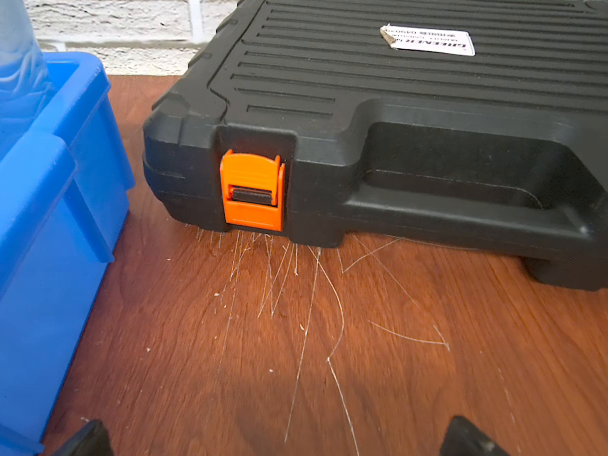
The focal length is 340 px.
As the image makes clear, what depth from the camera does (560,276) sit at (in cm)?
20.3

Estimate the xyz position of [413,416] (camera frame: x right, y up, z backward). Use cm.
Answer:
(5.2, -8.7, -16.5)

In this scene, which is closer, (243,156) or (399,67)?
(243,156)

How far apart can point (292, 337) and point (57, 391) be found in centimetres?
12.0

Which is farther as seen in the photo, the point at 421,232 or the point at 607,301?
the point at 607,301

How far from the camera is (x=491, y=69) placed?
238 mm

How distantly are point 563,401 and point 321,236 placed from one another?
14.5 centimetres

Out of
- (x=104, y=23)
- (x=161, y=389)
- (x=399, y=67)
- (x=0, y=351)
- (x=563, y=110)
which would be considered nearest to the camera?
(x=0, y=351)

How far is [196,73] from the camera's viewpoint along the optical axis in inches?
8.42

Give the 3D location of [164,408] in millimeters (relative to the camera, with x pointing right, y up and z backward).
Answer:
(-70, -84, -157)

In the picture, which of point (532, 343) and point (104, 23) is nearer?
point (532, 343)

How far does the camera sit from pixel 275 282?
0.21 metres

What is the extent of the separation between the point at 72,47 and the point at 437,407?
50.4 cm

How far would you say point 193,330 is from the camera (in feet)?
0.60

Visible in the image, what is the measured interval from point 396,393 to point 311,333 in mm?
52

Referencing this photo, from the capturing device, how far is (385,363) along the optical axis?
0.18 meters

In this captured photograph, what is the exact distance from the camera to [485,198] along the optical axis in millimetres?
219

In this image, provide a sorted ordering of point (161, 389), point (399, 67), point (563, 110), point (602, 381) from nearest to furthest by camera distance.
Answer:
1. point (161, 389)
2. point (602, 381)
3. point (563, 110)
4. point (399, 67)

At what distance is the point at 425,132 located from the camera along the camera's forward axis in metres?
0.20

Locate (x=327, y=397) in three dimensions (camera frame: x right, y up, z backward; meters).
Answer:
(0.011, -0.081, -0.167)

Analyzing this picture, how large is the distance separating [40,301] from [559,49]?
1.184 feet

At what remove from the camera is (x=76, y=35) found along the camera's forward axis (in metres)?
0.38

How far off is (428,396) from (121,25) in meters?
0.46
